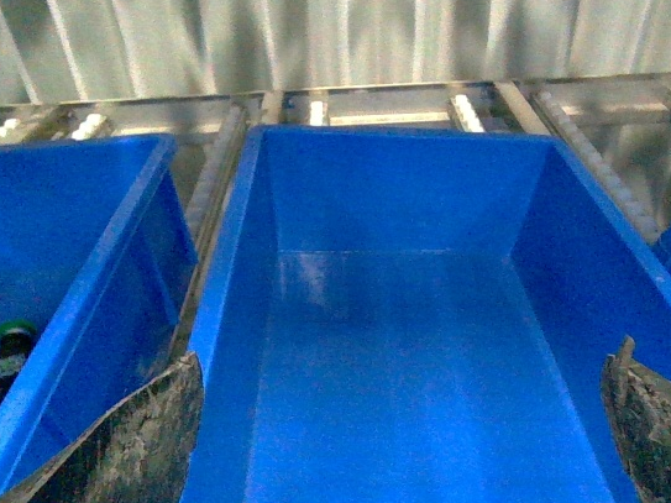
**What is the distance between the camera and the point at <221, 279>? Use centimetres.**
It's about 38.6 cm away.

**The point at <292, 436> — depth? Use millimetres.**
Maybe 450 mm.

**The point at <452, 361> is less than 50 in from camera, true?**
Yes

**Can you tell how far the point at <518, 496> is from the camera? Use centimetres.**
Maybe 40.1 cm.

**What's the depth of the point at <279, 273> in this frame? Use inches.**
Approximately 25.2 in.

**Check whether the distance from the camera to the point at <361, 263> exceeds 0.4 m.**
Yes

